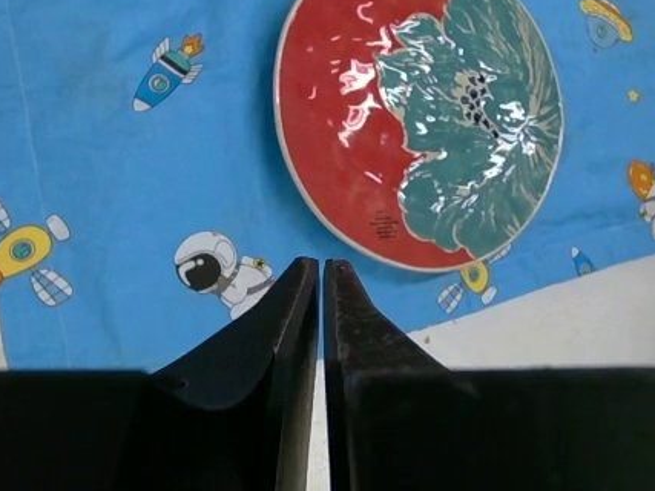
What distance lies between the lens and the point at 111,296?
333 millimetres

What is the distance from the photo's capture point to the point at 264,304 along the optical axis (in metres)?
0.110

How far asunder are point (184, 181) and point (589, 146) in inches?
12.17

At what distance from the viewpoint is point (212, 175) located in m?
0.351

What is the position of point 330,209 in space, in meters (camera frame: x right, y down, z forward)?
(0.002, -0.022, 0.358)

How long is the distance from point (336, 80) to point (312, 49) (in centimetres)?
2.5

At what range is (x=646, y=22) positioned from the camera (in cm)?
48.1

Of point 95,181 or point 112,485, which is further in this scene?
point 95,181

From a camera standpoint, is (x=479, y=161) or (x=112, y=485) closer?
(x=112, y=485)

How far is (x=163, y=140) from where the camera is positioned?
341mm

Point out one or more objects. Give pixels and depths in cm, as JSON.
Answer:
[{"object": "blue space-printed placemat", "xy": [108, 13], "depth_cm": 32.8}]

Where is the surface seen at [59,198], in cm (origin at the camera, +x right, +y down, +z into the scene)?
(-14.3, -2.5, 32.1)

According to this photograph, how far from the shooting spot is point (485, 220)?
0.402m

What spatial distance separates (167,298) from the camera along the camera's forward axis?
344 mm

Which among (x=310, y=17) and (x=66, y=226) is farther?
(x=310, y=17)

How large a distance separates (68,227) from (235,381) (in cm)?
27.9

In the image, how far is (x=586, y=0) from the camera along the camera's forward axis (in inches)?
17.96

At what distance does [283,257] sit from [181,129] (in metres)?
0.096
